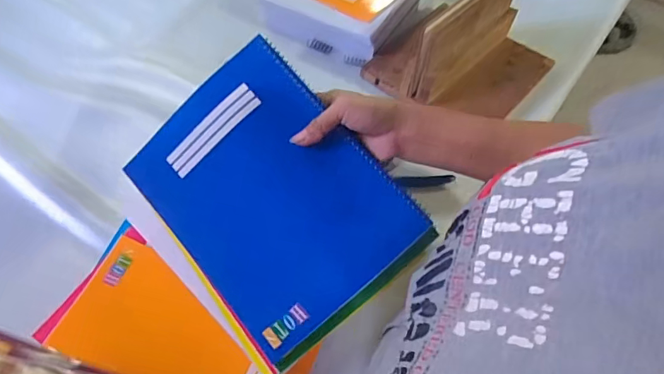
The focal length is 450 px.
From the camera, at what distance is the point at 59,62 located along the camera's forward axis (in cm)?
64.5

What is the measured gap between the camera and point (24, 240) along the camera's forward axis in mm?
482

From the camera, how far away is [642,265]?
0.688 ft

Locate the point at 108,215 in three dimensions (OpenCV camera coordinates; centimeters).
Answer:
(-26.3, 3.3, 50.9)

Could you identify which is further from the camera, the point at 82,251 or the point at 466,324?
the point at 82,251

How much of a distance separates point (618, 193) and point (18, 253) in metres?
0.551

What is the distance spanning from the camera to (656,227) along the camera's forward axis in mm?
213

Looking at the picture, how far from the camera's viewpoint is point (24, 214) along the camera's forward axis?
19.29 inches

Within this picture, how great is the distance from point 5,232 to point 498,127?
21.08 inches

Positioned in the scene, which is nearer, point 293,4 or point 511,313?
point 511,313

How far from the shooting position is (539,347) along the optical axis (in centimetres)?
22.6

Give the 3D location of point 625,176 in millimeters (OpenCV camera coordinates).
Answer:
(142, -5, 238)

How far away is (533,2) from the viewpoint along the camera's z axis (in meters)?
0.834

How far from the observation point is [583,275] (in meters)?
0.231

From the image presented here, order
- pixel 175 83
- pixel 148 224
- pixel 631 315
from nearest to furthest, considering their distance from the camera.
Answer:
pixel 631 315 → pixel 148 224 → pixel 175 83

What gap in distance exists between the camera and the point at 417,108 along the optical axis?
42.6 centimetres

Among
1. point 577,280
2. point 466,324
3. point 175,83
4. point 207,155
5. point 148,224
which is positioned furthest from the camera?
point 175,83

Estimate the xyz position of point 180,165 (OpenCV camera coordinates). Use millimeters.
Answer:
(-153, -21, 441)

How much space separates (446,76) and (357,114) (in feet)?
0.818

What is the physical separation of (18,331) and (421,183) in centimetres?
48.6

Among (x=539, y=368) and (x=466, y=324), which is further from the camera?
(x=466, y=324)

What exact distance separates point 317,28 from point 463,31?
0.677 ft

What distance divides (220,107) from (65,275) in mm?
254
